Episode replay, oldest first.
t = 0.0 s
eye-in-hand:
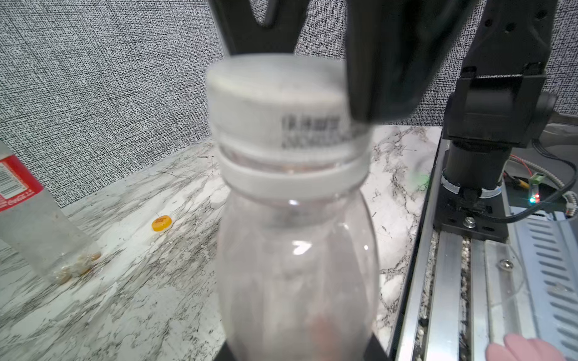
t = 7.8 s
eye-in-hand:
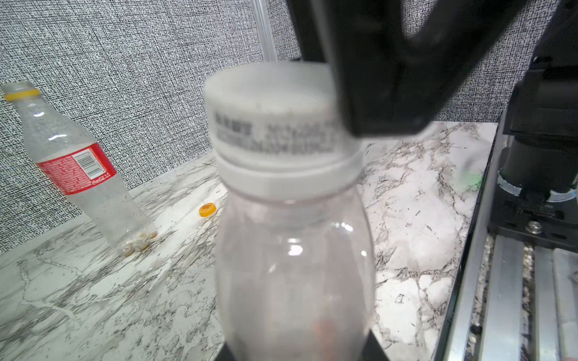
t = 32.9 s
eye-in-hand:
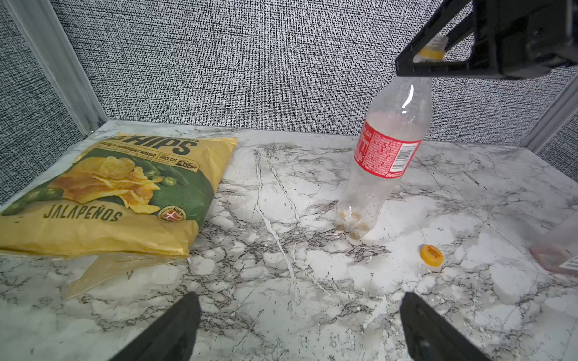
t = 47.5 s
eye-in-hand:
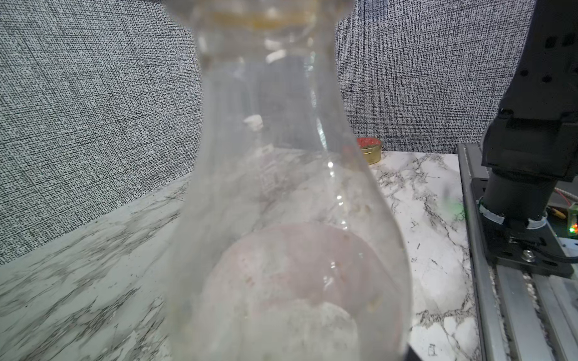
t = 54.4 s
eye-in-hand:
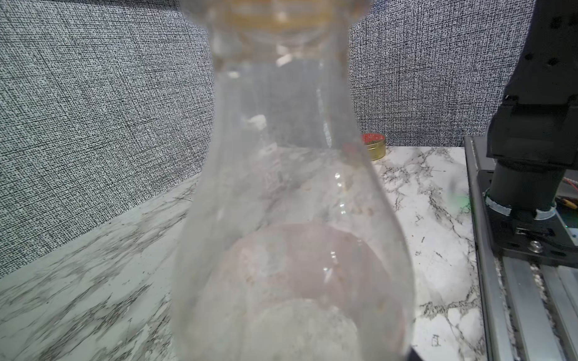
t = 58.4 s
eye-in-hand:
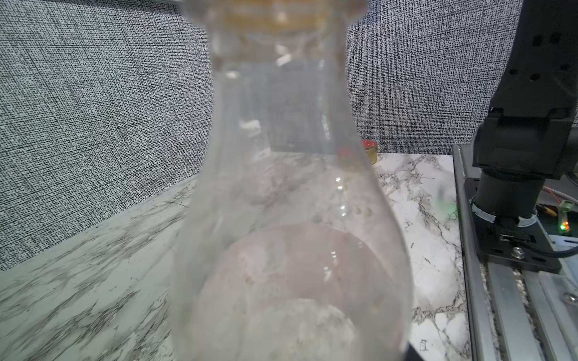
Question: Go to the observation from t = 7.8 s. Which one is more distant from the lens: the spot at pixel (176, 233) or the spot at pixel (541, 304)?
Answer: spot at pixel (176, 233)

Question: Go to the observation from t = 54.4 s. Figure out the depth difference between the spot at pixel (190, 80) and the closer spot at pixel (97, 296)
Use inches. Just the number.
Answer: 13.9

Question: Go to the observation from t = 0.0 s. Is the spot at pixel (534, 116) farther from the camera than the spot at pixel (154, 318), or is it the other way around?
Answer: spot at pixel (154, 318)

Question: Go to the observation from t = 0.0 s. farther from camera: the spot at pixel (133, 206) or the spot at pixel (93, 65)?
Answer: spot at pixel (93, 65)

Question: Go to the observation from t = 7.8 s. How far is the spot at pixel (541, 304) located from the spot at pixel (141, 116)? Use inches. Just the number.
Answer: 32.3

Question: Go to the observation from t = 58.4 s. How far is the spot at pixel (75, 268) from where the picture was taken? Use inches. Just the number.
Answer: 14.9

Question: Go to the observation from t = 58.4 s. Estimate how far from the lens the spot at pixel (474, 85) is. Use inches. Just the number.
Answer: 18.4

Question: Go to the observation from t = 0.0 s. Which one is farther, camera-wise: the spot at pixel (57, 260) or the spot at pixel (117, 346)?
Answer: spot at pixel (57, 260)

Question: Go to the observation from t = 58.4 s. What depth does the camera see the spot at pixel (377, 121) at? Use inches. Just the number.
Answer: 24.1

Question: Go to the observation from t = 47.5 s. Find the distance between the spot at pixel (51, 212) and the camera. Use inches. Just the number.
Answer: 18.8

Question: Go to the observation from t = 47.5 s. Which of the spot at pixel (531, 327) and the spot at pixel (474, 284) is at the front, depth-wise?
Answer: spot at pixel (531, 327)

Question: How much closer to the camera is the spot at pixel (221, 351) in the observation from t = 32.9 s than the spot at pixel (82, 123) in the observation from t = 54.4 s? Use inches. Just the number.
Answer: 11.7

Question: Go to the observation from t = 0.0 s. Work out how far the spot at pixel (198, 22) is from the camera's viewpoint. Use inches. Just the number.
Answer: 28.6

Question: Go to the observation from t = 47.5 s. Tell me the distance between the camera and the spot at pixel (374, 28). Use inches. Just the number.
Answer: 20.5

